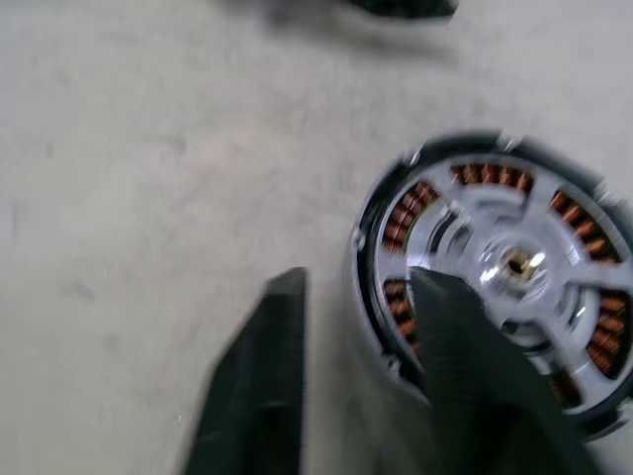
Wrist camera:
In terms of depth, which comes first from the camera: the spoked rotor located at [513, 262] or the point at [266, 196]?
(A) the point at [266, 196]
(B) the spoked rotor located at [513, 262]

B

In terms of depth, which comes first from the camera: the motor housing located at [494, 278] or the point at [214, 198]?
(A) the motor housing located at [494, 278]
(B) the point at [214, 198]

A

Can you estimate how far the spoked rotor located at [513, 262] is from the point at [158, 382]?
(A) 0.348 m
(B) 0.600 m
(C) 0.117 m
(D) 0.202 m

C

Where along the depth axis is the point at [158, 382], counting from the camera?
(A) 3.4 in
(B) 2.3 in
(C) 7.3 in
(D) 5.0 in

D

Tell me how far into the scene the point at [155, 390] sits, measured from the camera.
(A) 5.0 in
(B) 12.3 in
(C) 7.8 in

A

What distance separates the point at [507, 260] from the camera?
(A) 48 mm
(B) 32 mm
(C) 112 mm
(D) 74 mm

C

